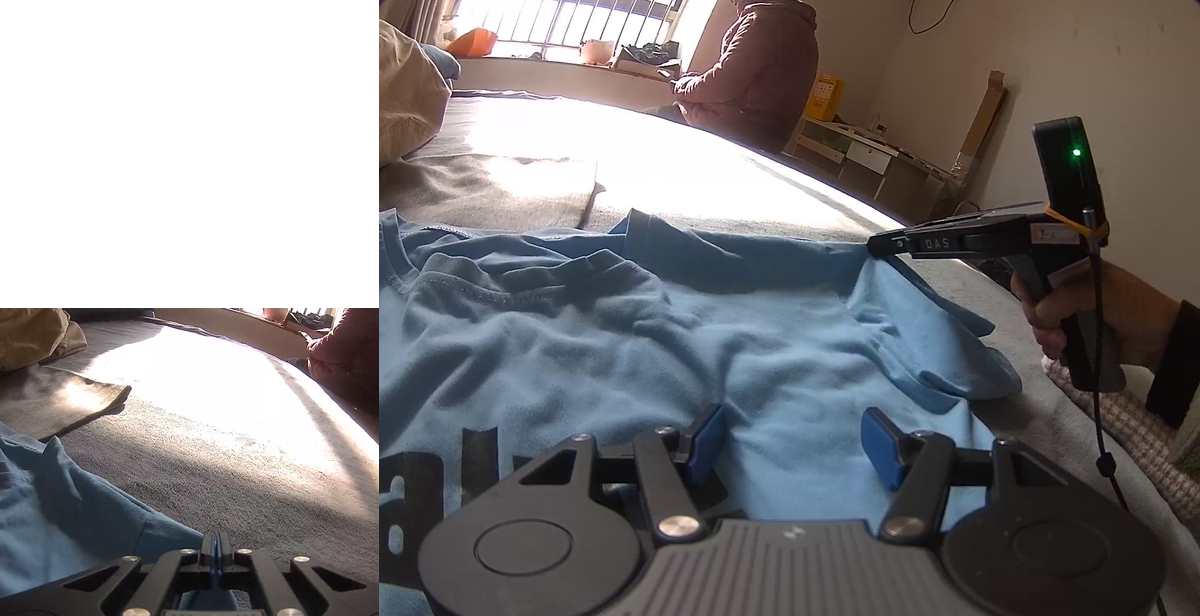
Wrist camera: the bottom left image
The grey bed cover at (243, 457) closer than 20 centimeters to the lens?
no

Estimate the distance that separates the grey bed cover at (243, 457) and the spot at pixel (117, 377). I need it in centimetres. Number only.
30.0

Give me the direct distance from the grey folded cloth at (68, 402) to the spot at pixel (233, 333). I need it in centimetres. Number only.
177.6

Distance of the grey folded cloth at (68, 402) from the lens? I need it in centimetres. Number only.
36.1

